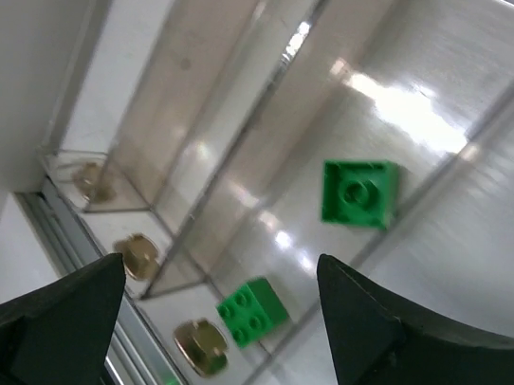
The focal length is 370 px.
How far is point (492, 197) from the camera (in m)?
0.164
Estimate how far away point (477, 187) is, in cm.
16.8
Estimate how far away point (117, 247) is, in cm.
26.0
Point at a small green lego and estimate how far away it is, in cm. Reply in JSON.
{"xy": [251, 312], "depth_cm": 22.0}
